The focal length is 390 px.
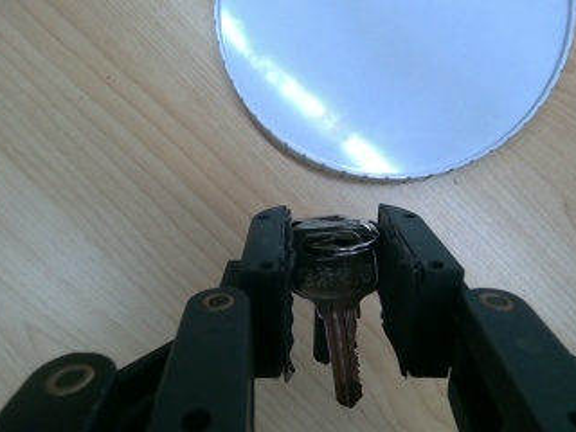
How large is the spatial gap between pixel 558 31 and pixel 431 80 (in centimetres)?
6.5

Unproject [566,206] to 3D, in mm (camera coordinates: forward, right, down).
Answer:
(185, 136, -5)

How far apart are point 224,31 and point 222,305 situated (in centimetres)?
15.8

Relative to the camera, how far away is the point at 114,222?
203 mm

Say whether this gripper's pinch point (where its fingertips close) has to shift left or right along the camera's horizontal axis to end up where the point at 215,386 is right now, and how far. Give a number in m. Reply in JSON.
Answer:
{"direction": "left", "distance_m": 0.022}

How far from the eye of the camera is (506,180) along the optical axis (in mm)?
188

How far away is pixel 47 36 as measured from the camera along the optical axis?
208 millimetres

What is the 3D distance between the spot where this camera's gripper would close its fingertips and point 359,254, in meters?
0.015

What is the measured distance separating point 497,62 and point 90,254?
0.222 metres

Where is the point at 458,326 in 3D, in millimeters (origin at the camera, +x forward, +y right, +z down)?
(73, 33, 21)

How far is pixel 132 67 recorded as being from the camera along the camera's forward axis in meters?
0.204

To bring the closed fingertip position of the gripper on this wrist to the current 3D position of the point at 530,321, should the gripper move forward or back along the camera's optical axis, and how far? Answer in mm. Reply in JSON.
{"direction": "back", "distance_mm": 48}

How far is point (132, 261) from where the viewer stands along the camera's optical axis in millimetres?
202

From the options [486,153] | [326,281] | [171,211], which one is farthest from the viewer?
[171,211]

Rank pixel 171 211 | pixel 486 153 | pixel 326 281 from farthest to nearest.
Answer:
pixel 171 211 > pixel 486 153 > pixel 326 281

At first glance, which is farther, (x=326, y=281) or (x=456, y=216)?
(x=456, y=216)

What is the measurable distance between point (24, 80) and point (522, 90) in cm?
25.1

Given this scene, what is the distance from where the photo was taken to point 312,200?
195 millimetres

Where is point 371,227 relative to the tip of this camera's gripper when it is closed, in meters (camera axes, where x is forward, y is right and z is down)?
(-0.006, 0.010, -0.003)

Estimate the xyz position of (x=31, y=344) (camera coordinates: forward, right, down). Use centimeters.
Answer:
(20.5, -13.2, 6.7)

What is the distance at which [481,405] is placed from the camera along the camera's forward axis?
0.212ft

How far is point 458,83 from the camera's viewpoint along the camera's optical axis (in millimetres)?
181

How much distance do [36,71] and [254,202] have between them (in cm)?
13.5

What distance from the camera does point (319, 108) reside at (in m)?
0.183

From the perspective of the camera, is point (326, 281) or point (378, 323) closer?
point (326, 281)

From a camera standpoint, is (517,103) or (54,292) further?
(54,292)

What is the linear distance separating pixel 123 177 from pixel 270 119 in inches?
3.26
